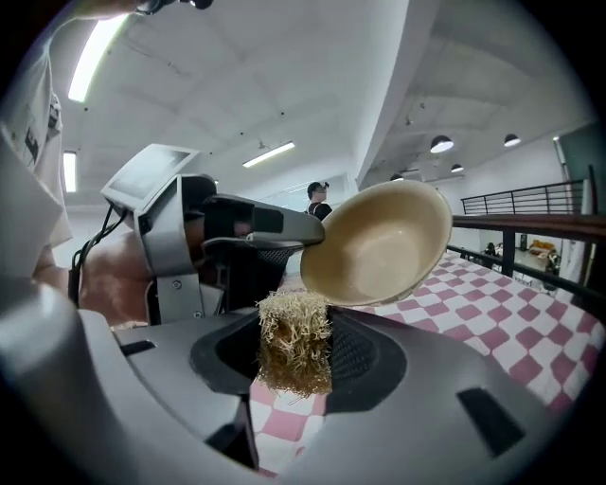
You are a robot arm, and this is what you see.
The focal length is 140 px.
the straw-coloured scrubber at [294, 323] range from camera:
0.2 feet.
pixel [275, 226] distance to camera:
0.4 feet.
pixel [214, 118] or pixel [412, 127] in front:
Pixel [214, 118].
pixel [350, 154] z distance from camera:
10.2 feet.
pixel [270, 235] or pixel [374, 126] nearer camera:
Pixel [270, 235].
pixel [287, 117] depth from viewpoint:
8.2 feet.
distance between the straw-coloured scrubber at [294, 323] and pixel [214, 118]:
11.5 feet.
